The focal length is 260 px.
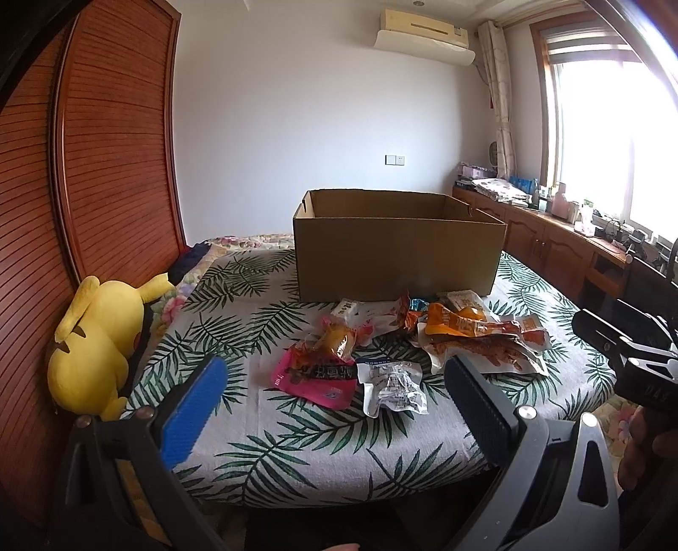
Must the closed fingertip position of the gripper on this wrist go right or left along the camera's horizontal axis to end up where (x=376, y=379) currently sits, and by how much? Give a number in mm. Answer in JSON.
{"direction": "right", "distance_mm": 36}

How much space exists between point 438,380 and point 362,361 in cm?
8.2

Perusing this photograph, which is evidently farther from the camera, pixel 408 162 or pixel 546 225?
pixel 408 162

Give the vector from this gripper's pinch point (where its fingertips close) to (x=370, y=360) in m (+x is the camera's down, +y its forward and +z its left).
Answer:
(0.049, 0.135, -0.035)

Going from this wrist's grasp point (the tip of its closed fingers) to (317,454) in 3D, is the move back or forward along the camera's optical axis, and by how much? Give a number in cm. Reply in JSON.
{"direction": "forward", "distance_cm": 3.6}

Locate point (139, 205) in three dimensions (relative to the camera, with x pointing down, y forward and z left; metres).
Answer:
(-0.299, 0.771, 0.775)

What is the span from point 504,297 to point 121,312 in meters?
0.791

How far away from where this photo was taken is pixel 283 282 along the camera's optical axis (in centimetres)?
42.0

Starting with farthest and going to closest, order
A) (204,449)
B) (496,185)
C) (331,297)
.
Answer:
(496,185)
(331,297)
(204,449)

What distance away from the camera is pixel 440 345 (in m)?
0.254

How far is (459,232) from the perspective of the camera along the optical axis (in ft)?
1.041

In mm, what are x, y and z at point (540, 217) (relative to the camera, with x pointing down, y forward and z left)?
(-387, 1174, -1217)

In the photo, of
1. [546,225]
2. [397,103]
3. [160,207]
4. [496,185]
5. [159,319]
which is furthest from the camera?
[397,103]

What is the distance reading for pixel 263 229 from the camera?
2172 mm

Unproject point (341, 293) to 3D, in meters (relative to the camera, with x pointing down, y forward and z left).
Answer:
(0.016, 0.358, -0.006)

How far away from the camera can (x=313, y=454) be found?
0.550 feet

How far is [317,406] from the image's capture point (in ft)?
0.699

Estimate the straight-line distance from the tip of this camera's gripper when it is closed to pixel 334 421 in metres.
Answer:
0.108

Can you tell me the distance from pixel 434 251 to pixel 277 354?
0.236 metres

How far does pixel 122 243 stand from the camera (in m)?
0.675

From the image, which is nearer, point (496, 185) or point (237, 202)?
point (496, 185)

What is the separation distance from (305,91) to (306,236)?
6.524ft

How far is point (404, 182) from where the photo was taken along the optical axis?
210.8cm

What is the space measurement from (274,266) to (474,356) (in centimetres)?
36.8

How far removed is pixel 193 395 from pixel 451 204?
1.787 ft

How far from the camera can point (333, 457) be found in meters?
0.165

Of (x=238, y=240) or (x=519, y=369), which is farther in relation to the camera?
(x=238, y=240)
